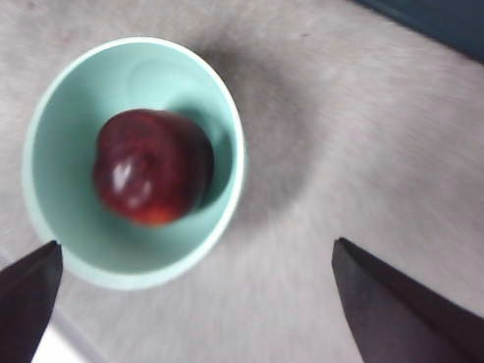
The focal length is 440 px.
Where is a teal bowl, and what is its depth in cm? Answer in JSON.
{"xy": [124, 75], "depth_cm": 25.6}
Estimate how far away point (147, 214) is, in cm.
21.7
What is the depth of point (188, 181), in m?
0.22
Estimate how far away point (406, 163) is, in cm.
22.4
